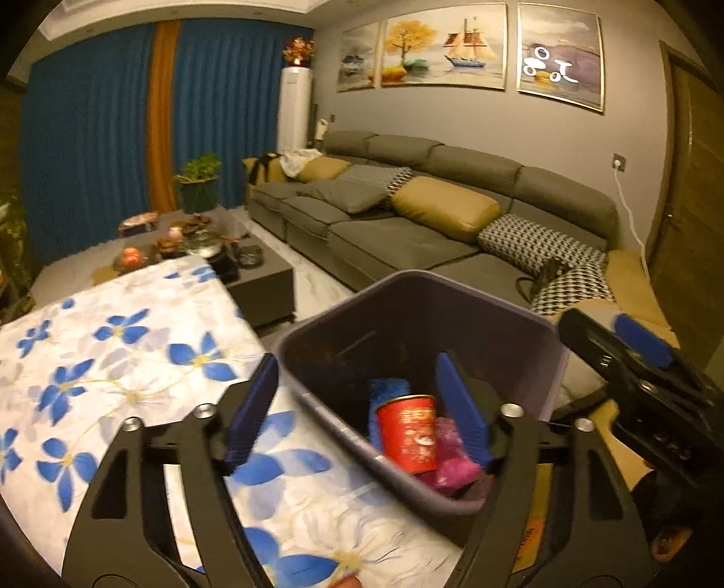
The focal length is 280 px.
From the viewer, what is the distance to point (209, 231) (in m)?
0.764

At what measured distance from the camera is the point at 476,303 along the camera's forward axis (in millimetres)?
302

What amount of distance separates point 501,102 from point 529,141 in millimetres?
336

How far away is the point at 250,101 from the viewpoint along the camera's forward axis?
241.9 cm

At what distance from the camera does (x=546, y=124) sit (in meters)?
1.168

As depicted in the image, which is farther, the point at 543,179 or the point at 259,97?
the point at 259,97

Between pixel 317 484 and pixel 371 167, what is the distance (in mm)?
2078

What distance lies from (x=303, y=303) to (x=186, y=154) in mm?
2294

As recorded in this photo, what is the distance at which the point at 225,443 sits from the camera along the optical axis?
0.060m

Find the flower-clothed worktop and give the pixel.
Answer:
(112, 362)

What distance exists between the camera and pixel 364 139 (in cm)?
213.7

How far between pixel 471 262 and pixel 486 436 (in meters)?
1.173

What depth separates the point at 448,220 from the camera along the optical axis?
1.390 meters

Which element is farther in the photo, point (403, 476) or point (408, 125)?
point (408, 125)

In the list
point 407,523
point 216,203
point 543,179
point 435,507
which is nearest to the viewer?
point 435,507

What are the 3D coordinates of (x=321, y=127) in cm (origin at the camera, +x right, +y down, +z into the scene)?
(-42.9, -184.4, 275.6)

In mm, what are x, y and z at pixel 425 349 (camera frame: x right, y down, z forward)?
(93, 87, 375)

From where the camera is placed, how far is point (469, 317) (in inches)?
12.41
